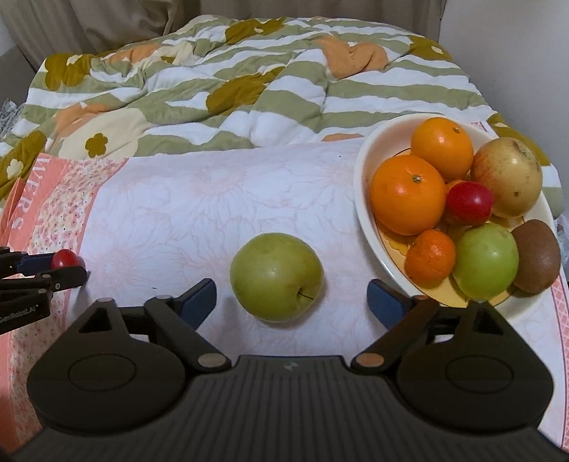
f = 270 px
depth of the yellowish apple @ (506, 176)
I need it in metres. About 0.152 m.
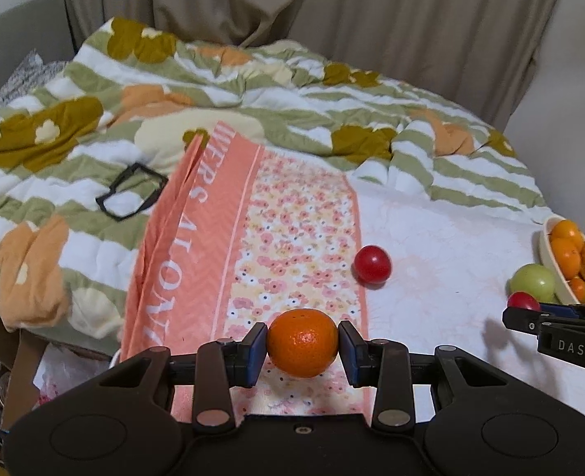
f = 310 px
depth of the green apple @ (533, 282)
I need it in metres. About 0.239 m.
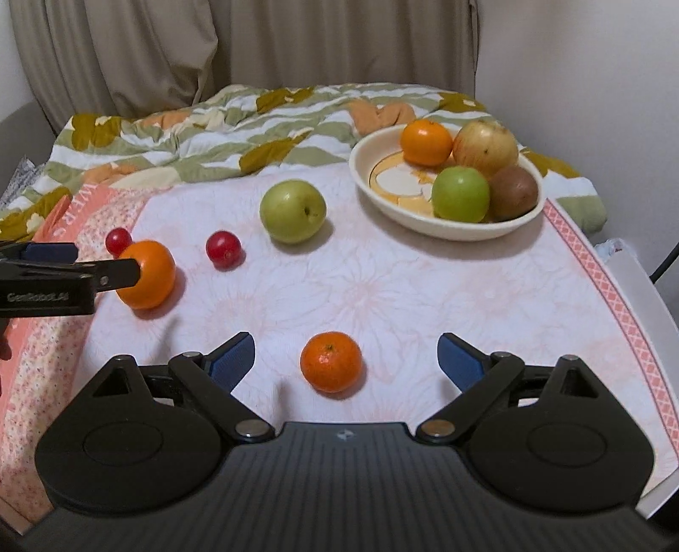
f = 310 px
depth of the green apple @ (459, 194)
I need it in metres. About 0.244 m.
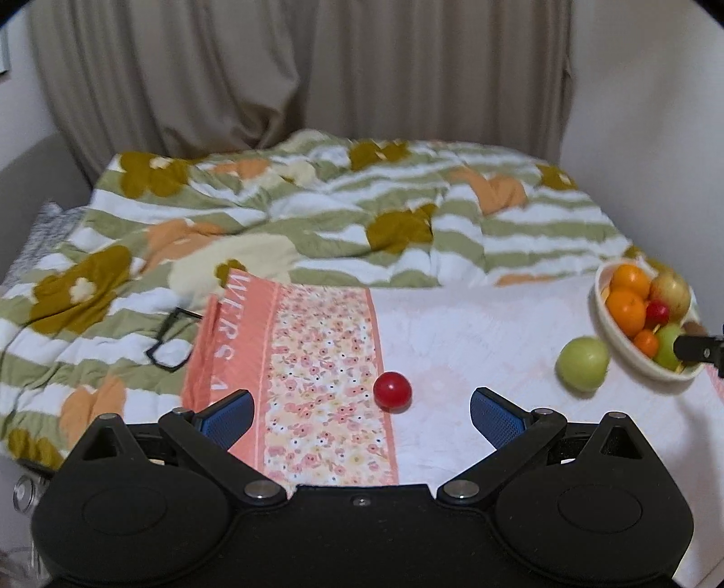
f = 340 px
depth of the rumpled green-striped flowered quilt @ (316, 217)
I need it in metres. About 0.790 m.
